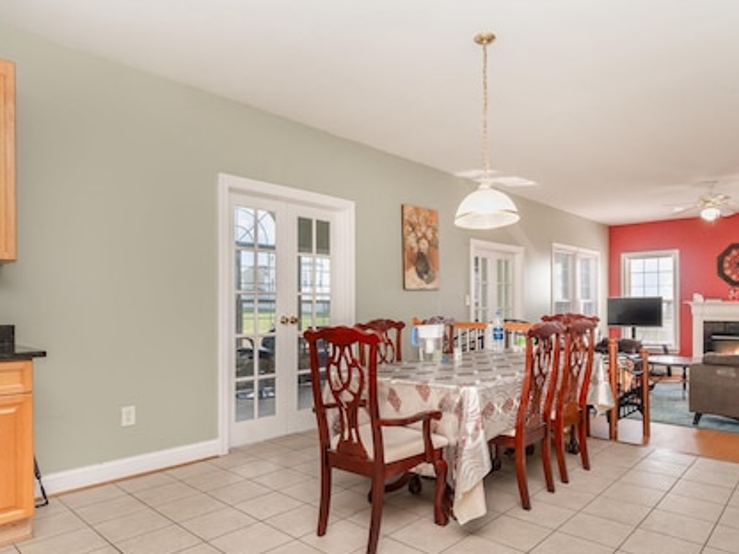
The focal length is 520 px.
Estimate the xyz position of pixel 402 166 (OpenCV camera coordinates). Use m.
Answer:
(0.36, -1.11, 5.39)

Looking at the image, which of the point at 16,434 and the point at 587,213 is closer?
the point at 16,434

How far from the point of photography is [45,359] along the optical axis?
3124mm

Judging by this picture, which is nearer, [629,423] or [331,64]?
[331,64]

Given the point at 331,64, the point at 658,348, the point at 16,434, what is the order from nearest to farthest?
the point at 16,434 → the point at 331,64 → the point at 658,348

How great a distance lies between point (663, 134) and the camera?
445 cm

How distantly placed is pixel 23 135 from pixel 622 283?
8.89 meters

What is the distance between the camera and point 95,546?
8.03 ft

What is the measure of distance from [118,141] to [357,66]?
1569mm

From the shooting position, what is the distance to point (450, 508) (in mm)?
2641

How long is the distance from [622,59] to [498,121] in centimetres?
123

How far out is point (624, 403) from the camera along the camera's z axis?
4.37 metres

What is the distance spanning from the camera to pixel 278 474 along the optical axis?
3.37 m

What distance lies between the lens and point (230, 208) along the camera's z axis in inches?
159

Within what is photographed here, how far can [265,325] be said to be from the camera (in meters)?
4.26

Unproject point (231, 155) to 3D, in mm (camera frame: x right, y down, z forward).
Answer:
(-989, -878, 4033)

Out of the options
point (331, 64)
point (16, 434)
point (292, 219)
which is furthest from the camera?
point (292, 219)

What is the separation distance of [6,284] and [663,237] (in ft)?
29.5

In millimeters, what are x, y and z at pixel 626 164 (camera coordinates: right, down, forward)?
(2725, -1182, 5400)

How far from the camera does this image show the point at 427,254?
5.53 m

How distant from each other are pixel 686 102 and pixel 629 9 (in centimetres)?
149

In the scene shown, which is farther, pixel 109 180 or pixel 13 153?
pixel 109 180

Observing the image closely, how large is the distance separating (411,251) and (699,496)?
3309mm
